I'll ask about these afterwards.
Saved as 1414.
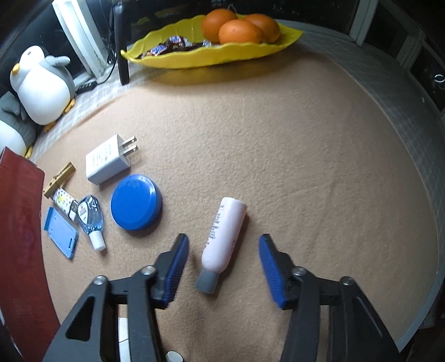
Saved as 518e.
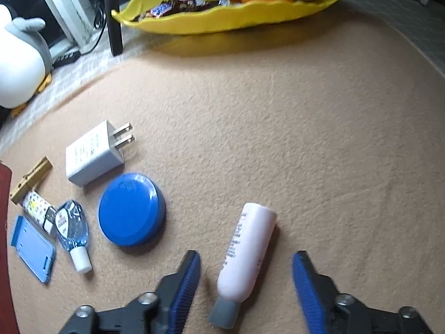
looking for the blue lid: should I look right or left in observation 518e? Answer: left
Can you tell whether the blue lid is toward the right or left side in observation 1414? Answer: left
